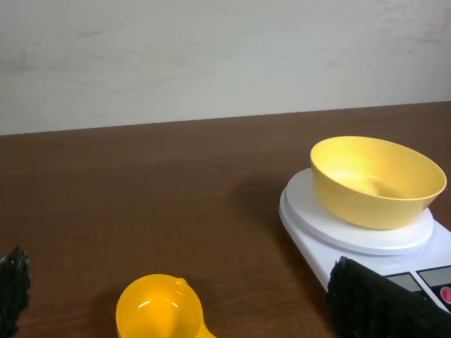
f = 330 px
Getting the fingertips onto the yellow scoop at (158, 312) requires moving 1 inch to the left, 6 inches down and 4 inches forward.
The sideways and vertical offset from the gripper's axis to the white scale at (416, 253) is 8 inches to the right and 5 inches down.
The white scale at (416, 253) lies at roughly 12 inches from the camera.
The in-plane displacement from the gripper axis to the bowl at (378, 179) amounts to 9 inches to the right and 4 inches down.
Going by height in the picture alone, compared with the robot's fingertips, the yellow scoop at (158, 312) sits lower.
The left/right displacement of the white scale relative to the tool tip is 8 inches to the right.
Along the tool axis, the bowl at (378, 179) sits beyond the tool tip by 10 inches.
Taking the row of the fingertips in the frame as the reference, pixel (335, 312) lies below it.
